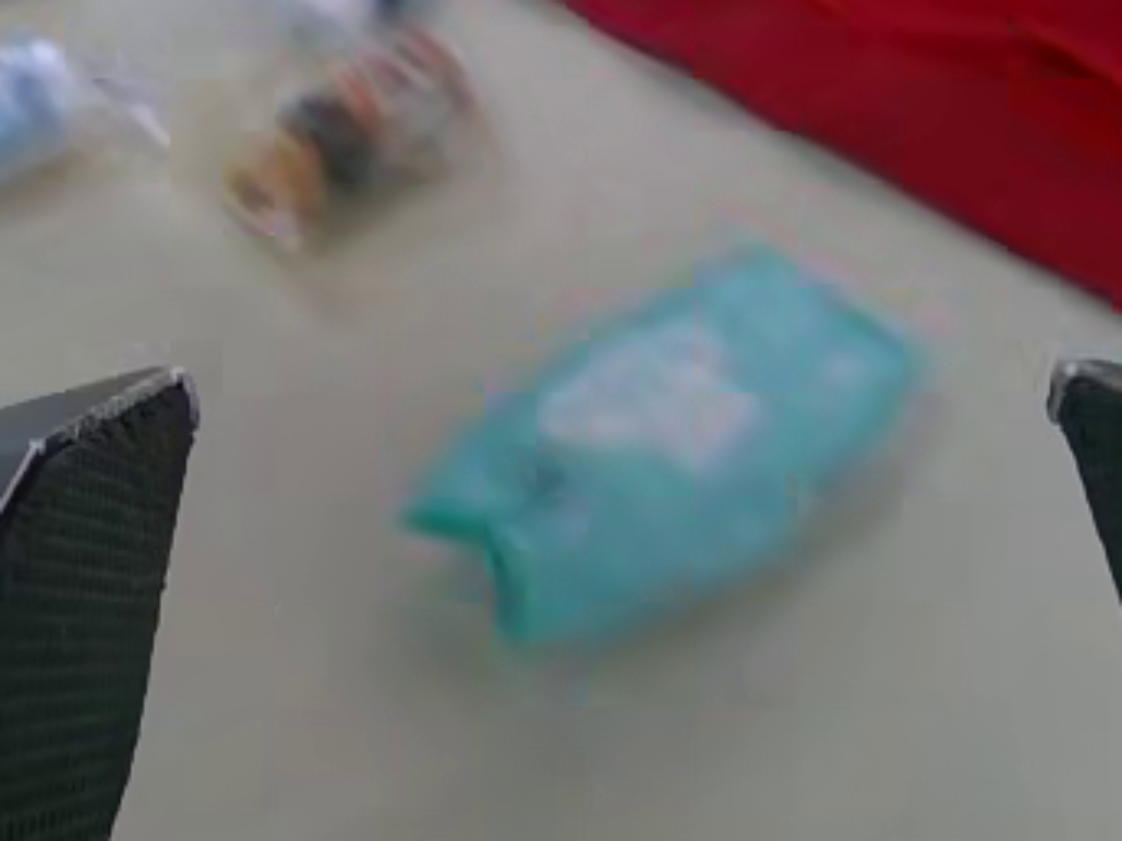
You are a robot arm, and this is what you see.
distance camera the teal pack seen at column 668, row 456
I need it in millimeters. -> 224 mm
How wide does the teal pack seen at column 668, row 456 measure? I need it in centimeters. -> 5.1 cm
